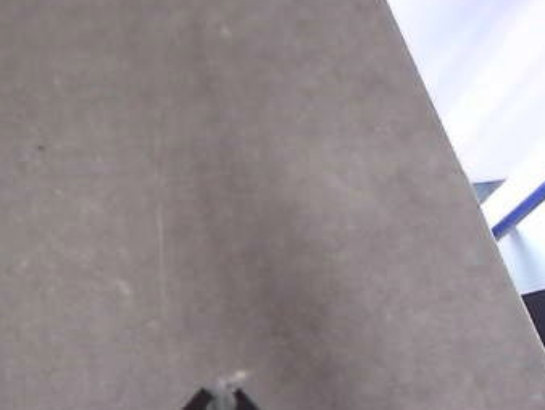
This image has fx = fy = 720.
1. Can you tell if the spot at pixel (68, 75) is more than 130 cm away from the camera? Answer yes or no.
no
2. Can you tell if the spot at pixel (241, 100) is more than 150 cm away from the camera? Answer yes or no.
no
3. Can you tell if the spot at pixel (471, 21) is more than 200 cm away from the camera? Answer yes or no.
no
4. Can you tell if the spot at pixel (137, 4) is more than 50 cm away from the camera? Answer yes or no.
yes
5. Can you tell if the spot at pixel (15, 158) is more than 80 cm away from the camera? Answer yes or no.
no
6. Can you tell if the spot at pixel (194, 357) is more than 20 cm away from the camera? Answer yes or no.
yes
